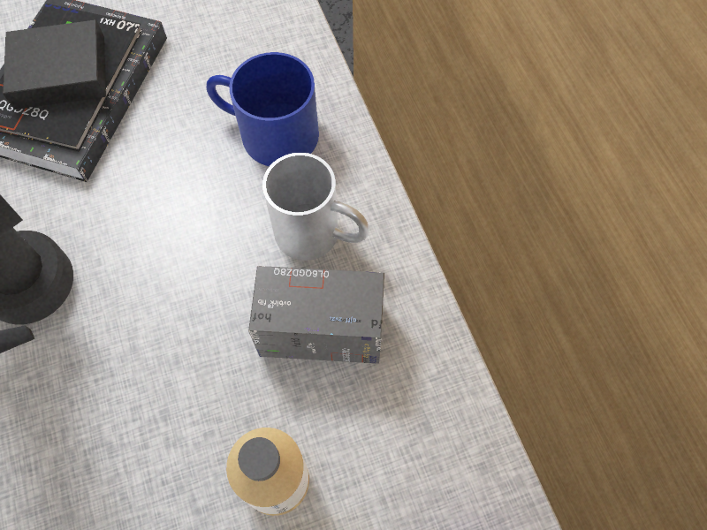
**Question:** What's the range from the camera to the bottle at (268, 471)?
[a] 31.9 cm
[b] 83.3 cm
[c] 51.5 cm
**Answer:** [c] 51.5 cm

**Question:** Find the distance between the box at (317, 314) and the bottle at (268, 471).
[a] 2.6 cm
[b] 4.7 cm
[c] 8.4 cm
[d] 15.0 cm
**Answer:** [d] 15.0 cm

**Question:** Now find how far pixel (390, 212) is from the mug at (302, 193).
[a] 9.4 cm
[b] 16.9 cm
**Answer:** [a] 9.4 cm

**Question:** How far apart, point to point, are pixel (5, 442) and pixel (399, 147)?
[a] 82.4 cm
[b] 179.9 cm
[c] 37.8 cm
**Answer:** [a] 82.4 cm

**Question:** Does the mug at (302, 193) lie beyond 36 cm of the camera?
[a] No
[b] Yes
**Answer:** [b] Yes

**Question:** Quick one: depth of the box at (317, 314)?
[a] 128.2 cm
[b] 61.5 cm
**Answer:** [b] 61.5 cm

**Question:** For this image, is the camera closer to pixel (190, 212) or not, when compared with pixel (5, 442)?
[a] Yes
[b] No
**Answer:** [b] No

